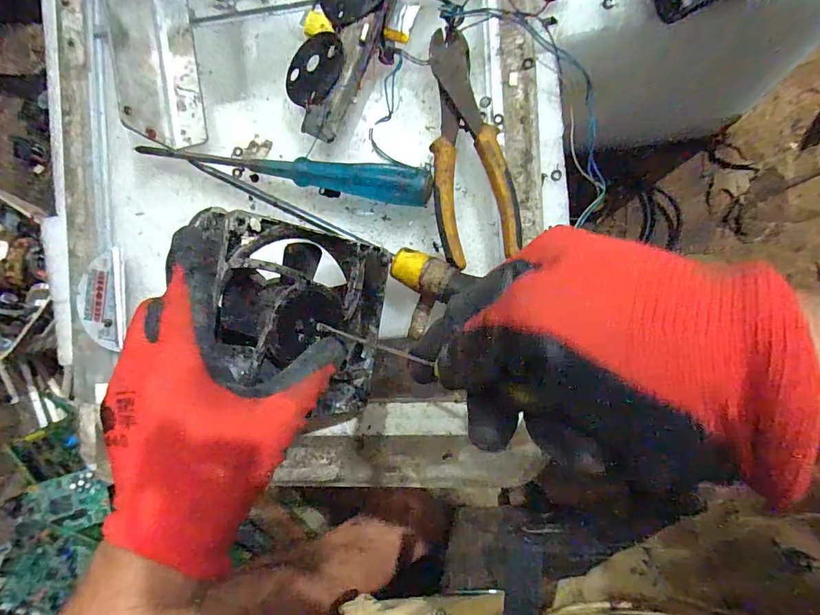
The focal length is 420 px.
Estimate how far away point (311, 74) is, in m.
0.318
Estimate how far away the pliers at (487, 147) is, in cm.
30.7
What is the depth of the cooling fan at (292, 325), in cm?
26.9
